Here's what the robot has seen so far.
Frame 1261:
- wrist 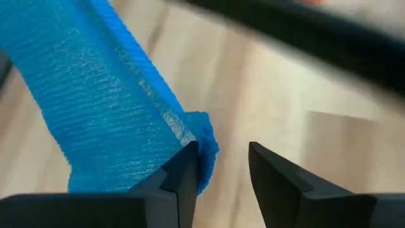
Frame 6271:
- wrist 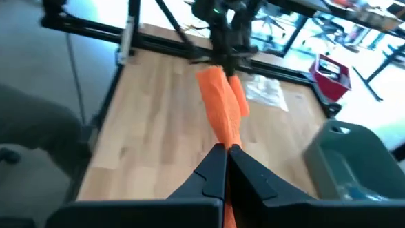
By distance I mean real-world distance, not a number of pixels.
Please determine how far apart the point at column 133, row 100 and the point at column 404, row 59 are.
approx. 483 centimetres
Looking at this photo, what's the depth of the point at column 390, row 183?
approx. 55 centimetres
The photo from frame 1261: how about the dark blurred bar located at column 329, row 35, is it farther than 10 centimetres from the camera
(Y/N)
Y
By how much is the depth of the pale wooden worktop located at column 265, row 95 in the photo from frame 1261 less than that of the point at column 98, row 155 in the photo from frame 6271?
30 centimetres
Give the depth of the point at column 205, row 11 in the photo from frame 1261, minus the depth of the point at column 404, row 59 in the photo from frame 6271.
-348 centimetres
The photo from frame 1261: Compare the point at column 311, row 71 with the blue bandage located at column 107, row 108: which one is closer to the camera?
the blue bandage located at column 107, row 108
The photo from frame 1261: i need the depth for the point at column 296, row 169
approx. 7 centimetres
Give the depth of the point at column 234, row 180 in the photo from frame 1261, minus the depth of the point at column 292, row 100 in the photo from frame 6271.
-66 centimetres
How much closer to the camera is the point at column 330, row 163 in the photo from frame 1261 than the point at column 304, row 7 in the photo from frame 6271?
89 centimetres
